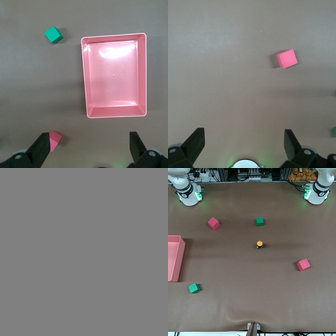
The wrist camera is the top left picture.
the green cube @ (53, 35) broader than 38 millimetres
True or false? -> true
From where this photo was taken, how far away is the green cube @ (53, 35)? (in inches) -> That's 21.9 inches.
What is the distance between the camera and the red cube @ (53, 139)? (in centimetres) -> Estimated at 63.9 centimetres.
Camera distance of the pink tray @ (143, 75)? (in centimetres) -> 54.5 centimetres from the camera.
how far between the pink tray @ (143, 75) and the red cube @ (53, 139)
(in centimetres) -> Roughly 50.0 centimetres in a straight line.
